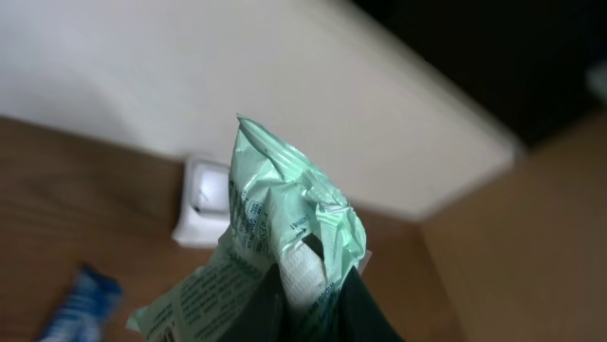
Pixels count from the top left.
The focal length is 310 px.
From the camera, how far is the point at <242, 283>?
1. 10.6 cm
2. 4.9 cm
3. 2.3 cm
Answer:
1
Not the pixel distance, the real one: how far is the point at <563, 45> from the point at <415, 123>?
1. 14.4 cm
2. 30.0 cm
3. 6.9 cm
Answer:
2
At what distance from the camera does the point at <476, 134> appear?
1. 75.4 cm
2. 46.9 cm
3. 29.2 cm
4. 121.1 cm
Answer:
1
